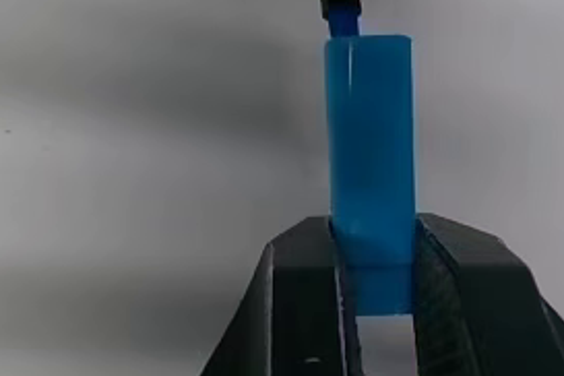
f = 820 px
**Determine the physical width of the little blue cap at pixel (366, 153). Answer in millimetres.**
10

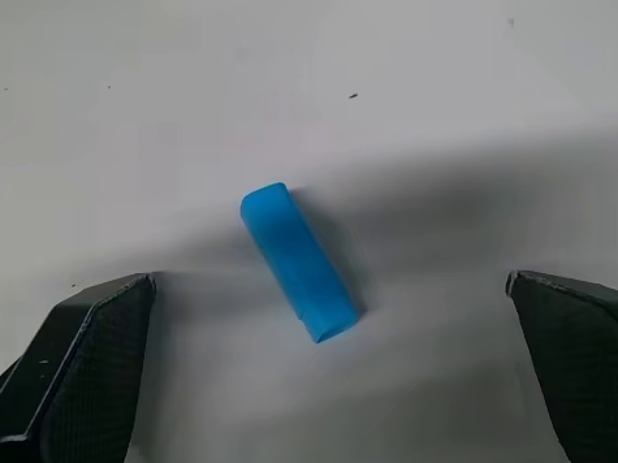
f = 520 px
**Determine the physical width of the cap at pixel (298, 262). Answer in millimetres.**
11

